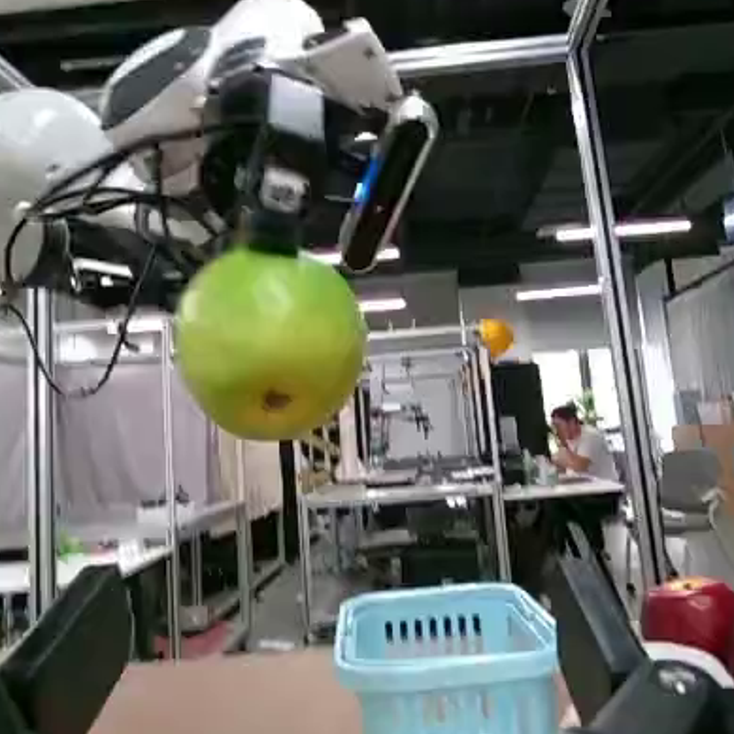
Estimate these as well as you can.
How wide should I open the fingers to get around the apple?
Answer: around 3.5in
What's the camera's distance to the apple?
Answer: around 12.9in
